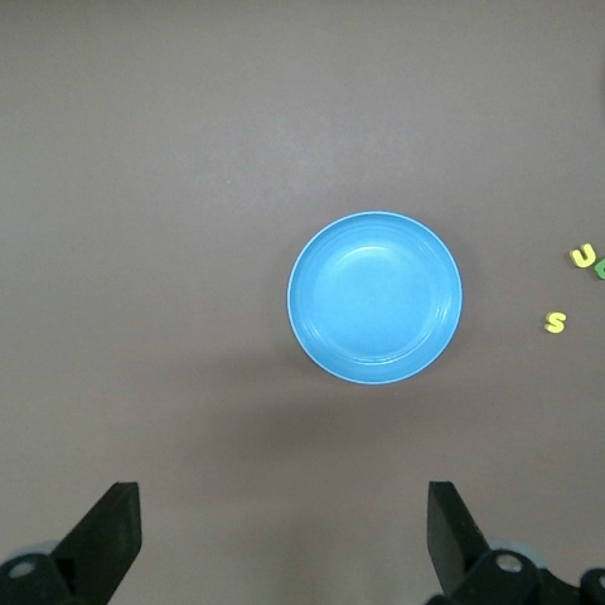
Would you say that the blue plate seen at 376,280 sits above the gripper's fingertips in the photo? yes
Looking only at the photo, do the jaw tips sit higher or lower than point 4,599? higher
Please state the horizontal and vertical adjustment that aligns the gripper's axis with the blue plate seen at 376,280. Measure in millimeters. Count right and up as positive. (79, 59)
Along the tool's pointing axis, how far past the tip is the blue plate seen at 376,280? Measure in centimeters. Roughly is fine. 41
